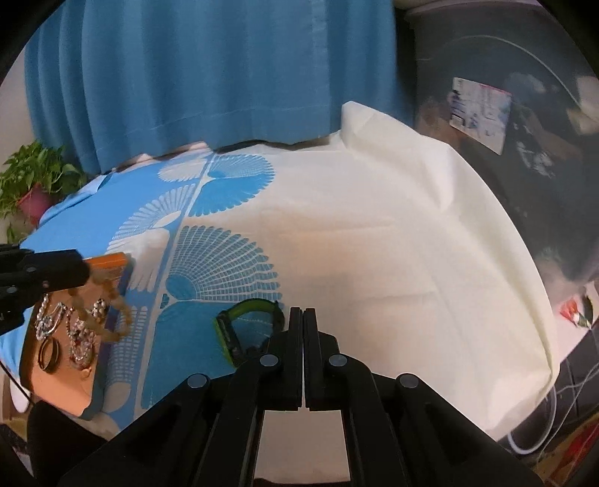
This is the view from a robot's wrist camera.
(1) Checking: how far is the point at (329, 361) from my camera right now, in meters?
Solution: It's roughly 0.076m from the lens.
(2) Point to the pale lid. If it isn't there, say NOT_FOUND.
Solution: NOT_FOUND
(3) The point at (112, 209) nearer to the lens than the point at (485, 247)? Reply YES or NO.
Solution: NO.
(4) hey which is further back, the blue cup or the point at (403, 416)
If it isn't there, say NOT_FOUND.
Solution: NOT_FOUND
